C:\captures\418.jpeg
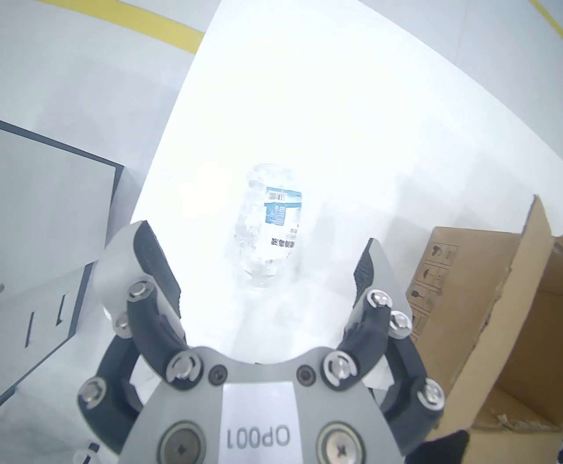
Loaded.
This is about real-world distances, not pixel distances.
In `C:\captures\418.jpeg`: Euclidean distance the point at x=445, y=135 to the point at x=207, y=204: 41.8 centimeters
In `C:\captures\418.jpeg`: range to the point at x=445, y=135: 34.8 centimeters
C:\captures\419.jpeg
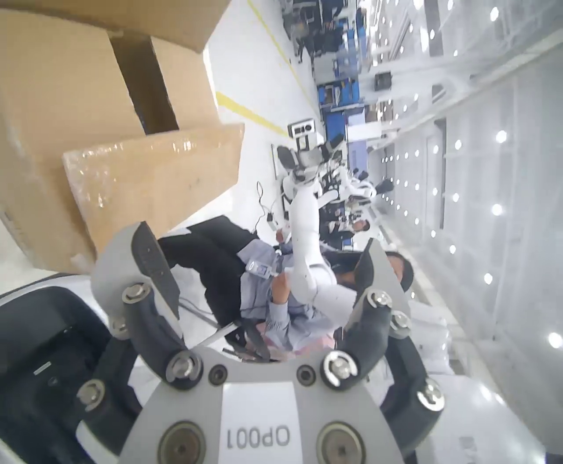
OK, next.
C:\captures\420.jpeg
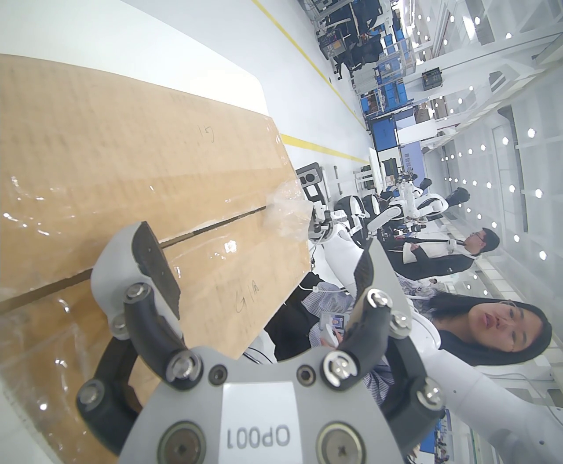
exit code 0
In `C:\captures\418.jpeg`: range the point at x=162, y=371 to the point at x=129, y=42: 117.8 centimeters
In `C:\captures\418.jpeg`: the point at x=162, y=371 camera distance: 5.9 centimeters
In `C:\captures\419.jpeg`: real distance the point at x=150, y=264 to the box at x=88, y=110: 18.7 centimeters
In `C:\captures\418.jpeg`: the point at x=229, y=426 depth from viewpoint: 4.9 centimeters
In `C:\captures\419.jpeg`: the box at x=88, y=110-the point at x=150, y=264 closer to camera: the point at x=150, y=264
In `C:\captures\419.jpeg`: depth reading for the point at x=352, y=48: 600.1 centimeters
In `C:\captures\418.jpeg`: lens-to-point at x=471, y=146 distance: 35.9 centimeters
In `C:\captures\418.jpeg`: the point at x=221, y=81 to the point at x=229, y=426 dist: 34.8 centimeters
